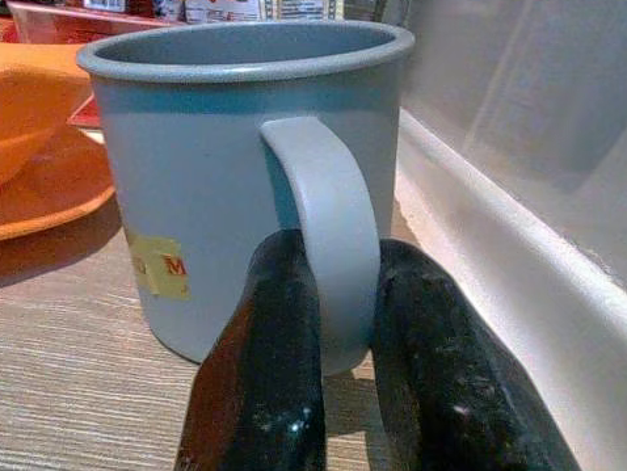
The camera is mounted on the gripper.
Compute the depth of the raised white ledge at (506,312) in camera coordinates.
Somewhere near 17.2 centimeters.

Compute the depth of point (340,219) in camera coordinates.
Somewhere near 8.4 centimeters.

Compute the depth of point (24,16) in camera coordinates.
Somewhere near 35.7 centimeters.

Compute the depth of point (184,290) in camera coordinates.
Somewhere near 13.5 centimeters.

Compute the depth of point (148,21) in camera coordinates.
Somewhere near 36.8 centimeters.

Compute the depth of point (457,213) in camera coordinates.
Somewhere near 24.0 centimeters.

